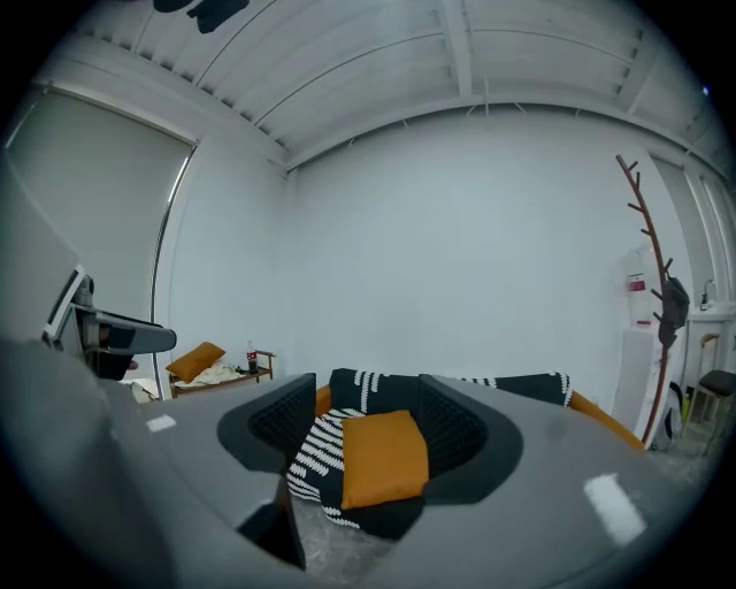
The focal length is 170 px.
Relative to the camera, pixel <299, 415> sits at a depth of 2.9 inches.
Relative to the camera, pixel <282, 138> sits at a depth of 55.4 inches.
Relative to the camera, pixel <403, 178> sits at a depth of 47.5 inches.
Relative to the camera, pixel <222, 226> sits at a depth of 43.9 inches.
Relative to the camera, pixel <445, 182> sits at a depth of 41.9 inches.
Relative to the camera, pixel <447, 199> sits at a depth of 41.4 inches.
